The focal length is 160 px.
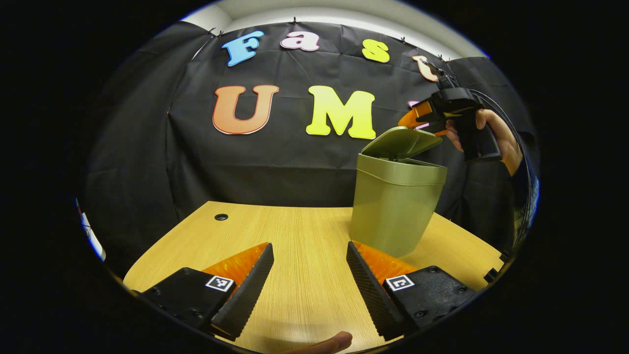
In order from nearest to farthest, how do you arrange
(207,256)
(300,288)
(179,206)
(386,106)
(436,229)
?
(300,288) → (207,256) → (436,229) → (179,206) → (386,106)

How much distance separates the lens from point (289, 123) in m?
0.620

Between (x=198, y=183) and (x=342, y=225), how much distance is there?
0.644 m

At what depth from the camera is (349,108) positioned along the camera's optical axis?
0.660 metres

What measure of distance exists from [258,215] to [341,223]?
293 mm

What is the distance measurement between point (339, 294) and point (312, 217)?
347mm

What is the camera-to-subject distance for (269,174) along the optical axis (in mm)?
636

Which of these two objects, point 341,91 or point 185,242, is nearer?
point 185,242

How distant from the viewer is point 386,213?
0.284 metres

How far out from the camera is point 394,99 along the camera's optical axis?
700 mm

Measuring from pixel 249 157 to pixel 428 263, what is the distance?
2.464 feet

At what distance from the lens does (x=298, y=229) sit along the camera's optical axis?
46.0 centimetres

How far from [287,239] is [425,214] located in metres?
0.362

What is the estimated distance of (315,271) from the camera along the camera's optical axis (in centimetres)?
29.1

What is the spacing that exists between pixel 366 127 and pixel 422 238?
1.987 ft

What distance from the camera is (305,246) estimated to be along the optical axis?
1.246 ft

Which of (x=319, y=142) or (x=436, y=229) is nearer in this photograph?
(x=436, y=229)

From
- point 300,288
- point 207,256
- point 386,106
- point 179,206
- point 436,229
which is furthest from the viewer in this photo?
point 386,106

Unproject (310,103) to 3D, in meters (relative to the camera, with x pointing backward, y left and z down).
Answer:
(-0.624, 0.006, -0.398)

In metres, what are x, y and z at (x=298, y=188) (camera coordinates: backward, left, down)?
(-0.672, 0.061, 0.033)

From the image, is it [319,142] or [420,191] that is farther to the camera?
[319,142]

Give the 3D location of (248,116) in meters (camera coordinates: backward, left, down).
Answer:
(-0.578, 0.269, -0.314)

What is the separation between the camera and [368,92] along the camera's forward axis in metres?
0.667
